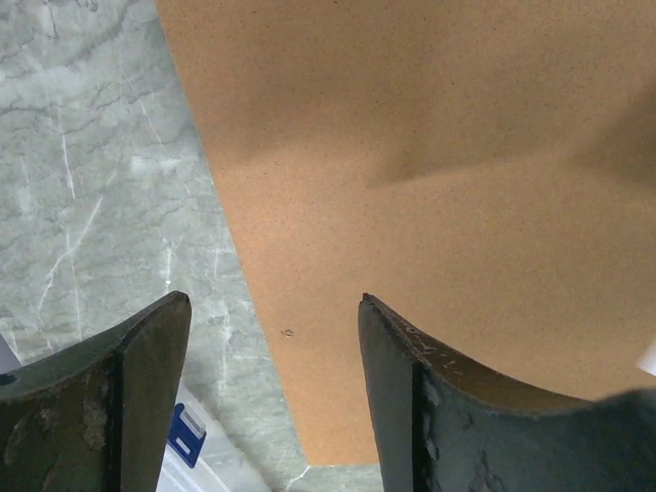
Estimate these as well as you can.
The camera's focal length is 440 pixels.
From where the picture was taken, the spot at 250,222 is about 19.8 cm away.
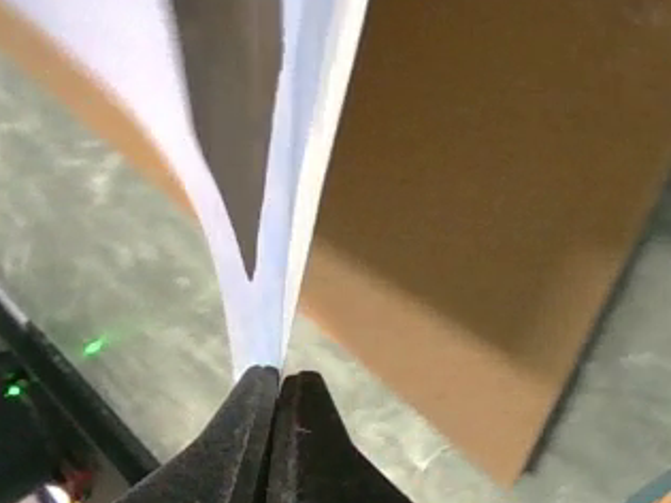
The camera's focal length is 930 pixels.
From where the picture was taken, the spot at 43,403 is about 41.0 cm away.
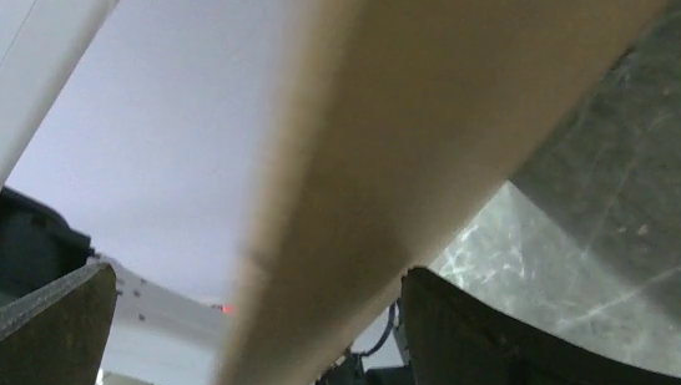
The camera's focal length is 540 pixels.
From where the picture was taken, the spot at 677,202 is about 28.3 cm away.
